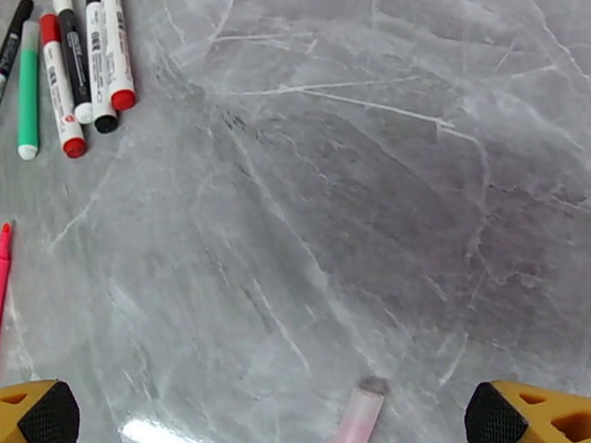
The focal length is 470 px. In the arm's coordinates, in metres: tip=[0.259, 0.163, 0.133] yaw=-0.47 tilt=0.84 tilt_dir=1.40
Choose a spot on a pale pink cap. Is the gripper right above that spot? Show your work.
Pale pink cap: at (366, 403)
Going straight down, the gripper lands at: (362, 368)
Gap right in the image ≈ 0.003 m
Gap up in the image ≈ -0.015 m
Image right, in the arm's axes = (cos(yaw), sin(yaw)) = (cos(-0.47), sin(-0.47)) = (0.892, -0.453)
Image up, in the arm's axes = (-sin(yaw), cos(yaw)) = (0.453, 0.892)
Move = gap right × image right + gap up × image up = 0.003 × (0.892, -0.453) + (-0.015) × (0.453, 0.892) = (-0.004, -0.015) m
New position = tip + move = (0.259, 0.163) + (-0.004, -0.015) = (0.255, 0.148) m
Length of the move = √((-0.004)² + (-0.015)²) = 0.016 m
Lined up (within 0.02 m)? 0.016 < 0.02, so yes
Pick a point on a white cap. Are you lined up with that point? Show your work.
White cap: at (62, 0)
Going straight down, the gripper lands at: (362, 368)
Gap right in the image ≈ -0.220 m
Gap up in the image ≈ 0.271 m
Image right, in the arm's axes = (cos(yaw), sin(yaw)) = (cos(-0.47), sin(-0.47)) = (0.892, -0.453)
Image up, in the arm's axes = (-sin(yaw), cos(yaw)) = (0.453, 0.892)
Move = gap right × image right + gap up × image up = -0.220 × (0.892, -0.453) + 0.271 × (0.453, 0.892) = (-0.073, 0.341) m
New position = tip + move = (0.259, 0.163) + (-0.073, 0.341) = (0.186, 0.504) m
Length of the move = √((-0.073)² + 0.341²) = 0.349 m
Lined up (within 0.02 m)? 0.349 ≥ 0.02, so no
